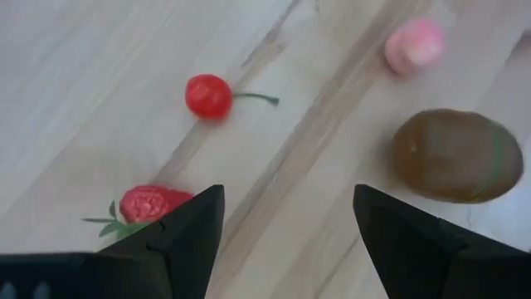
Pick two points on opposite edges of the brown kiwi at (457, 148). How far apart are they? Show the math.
Physical size ~ 4.9 cm
Edges: (457, 110), (457, 203)
Size in the image = 203 - 110 = 93 px
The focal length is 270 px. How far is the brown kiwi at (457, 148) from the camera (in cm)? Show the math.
Distance from the camera = focal length * physical size / size in the image = 270 * 4.9 / 93 = 14.2 cm
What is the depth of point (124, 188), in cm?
14.5
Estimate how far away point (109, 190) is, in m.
0.14
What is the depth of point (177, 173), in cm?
15.0
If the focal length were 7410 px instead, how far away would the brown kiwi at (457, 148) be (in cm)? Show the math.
Distance from the camera = focal length * physical size / size in the image = 7410 * 4.9 / 93 = 390.4 cm
